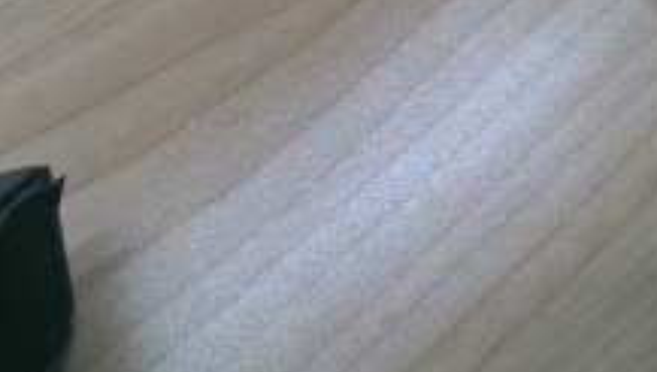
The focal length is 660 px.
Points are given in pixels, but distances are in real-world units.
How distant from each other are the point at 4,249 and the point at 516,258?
7.0 centimetres

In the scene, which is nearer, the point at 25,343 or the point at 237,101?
the point at 25,343

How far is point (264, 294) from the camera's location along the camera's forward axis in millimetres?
98

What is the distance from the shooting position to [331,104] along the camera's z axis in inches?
4.38

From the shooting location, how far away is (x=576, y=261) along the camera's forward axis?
0.326 feet

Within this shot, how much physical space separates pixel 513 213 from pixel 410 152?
19 millimetres

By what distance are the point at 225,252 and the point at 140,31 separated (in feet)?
0.147

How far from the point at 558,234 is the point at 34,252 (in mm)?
74

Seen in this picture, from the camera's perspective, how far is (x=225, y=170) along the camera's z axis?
10.7cm

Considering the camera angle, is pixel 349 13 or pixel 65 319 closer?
pixel 65 319

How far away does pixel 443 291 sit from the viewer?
0.098m

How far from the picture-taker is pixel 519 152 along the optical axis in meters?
0.107

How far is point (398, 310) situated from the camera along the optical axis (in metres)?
0.097

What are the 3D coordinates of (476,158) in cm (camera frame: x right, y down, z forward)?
(2.4, -0.4, 10.7)

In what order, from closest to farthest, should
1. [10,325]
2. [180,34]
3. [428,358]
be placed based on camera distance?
[10,325], [428,358], [180,34]

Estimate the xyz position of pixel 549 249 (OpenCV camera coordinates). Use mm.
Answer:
(34, 10, 100)

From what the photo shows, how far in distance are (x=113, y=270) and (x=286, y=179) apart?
30mm

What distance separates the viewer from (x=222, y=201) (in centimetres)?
10.5

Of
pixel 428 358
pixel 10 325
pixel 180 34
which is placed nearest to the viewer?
pixel 10 325

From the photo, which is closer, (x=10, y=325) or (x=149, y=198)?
(x=10, y=325)

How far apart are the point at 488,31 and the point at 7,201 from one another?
82mm

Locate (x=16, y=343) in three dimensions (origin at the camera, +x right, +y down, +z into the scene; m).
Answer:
(-0.035, 0.018, 0.075)

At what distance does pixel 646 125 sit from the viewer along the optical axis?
0.356 ft
